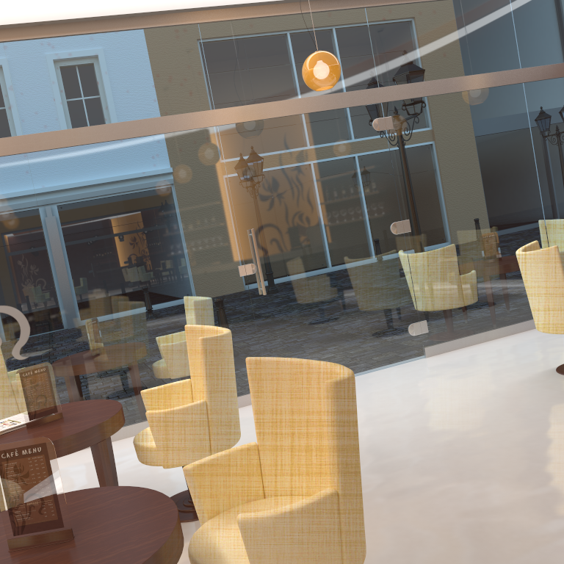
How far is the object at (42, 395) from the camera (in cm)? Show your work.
Opposite edges: (32, 365), (45, 423)
True span ≈ 33.4 cm
Span in pixels = sqrt((45 - 32)^2 + (423 - 365)^2) = 59 px
Focal length ≈ 650 px
Distance = focal length * true span / span in pixels = 650 * 33.4 / 59 = 368.0 cm
